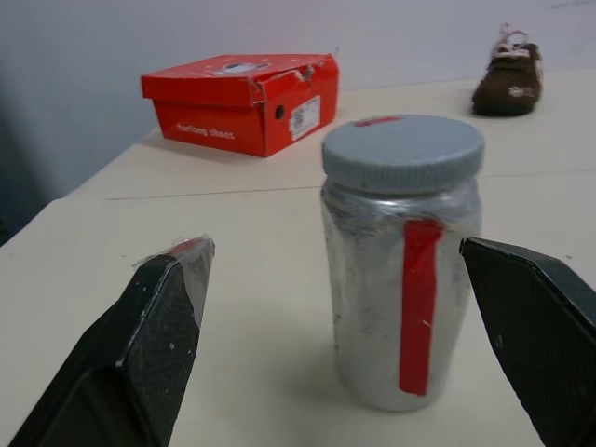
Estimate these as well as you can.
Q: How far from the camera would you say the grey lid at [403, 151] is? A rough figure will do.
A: 4 inches
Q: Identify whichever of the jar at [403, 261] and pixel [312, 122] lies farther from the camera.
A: pixel [312, 122]
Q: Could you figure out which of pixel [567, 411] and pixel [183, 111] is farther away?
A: pixel [183, 111]
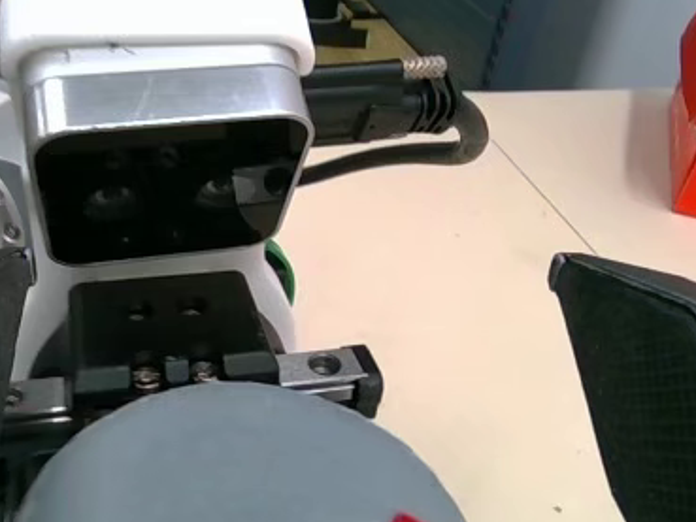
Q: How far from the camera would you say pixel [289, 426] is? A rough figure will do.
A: 3 inches
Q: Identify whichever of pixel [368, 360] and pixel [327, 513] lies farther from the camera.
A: pixel [368, 360]
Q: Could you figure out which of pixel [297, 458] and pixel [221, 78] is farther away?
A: pixel [221, 78]
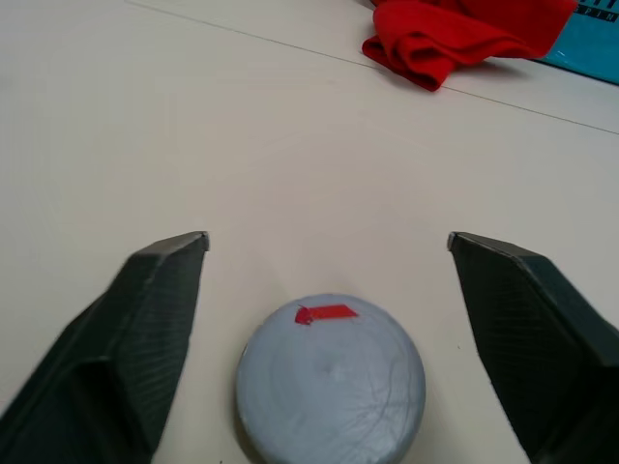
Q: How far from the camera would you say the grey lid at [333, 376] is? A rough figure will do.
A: 3 inches
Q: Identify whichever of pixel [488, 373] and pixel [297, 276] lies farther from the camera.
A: pixel [297, 276]
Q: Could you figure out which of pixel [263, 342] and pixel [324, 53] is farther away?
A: pixel [324, 53]
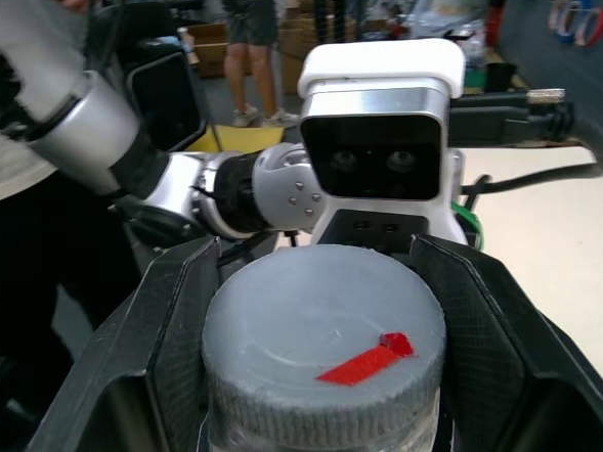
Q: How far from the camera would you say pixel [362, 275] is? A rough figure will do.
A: 3 inches
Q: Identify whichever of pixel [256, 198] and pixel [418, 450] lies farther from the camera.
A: pixel [256, 198]
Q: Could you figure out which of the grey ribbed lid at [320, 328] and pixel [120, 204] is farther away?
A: pixel [120, 204]
